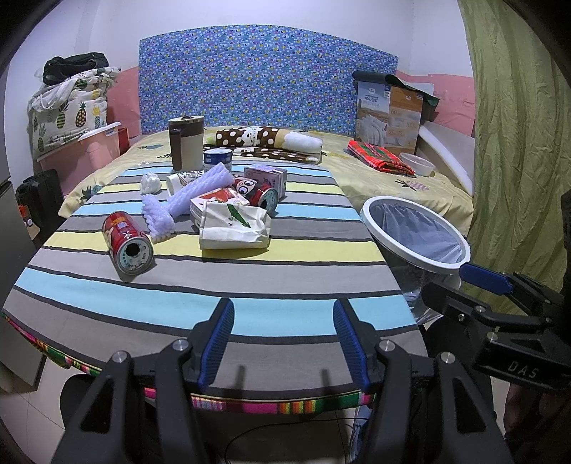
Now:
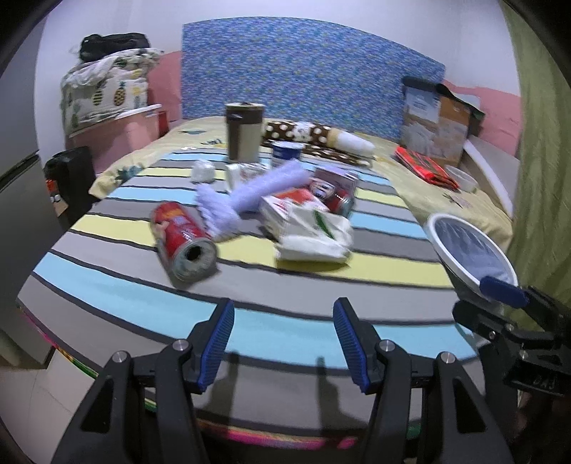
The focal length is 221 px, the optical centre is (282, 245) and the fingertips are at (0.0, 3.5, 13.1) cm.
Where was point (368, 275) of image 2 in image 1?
[287, 256]
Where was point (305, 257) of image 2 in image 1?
[223, 245]
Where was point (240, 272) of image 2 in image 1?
[172, 263]
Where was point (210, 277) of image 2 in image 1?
[148, 270]
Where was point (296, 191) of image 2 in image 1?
[221, 190]
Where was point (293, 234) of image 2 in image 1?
[210, 226]
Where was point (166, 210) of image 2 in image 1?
[113, 218]
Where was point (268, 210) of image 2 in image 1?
[194, 210]
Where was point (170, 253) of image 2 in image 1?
[115, 252]
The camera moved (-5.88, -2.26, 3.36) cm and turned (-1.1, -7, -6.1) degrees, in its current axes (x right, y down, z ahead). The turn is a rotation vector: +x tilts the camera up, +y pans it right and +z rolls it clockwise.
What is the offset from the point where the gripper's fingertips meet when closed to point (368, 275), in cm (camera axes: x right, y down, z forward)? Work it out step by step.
Same point in image 1: (287, 256)
Lens distortion: too large to triangulate
Depth by eye ≈ 23.2 cm
Right of the camera ≈ 9.6 cm
Down from the camera ≈ 3.4 cm
Offset = (right, down, depth) - fingertips = (9.6, 3.4, 23.2) - (0.0, 3.5, 13.1) = (9.6, -0.1, 10.1) cm
Between the fingers? no
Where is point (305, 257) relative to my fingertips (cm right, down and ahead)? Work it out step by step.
Same point in image 1: (223, 245)
Lens distortion: small
With the camera's turn undone = (223, 245) rotated by (1.1, 7, 6.1) degrees = (252, 236)
Shift in x = 252 - 305 = -53 px
Pixels from centre = 252 - 282 = -30 px
Depth = (focal length × move right - pixels from centre × move ahead) / shift = (221 × (-5.88) - (-30) × 3.36) / (-53) = (-1299.48 - (-100.8)) / (-53) = -1198.68 / (-53) = 22.6 cm
Right of the camera = (x - centre x) × depth / focal length = (305 - 282) × 22.6 / 221 = 2.4 cm
Down from the camera = (y - centre y) × depth / focal length = (257 - 245) × 22.6 / 221 = 1.2 cm
Offset = (right, down, depth) - fingertips = (2.4, 1.2, 22.6) - (0.0, 3.5, 13.1) = (2.4, -2.3, 9.5) cm
Between the fingers? no
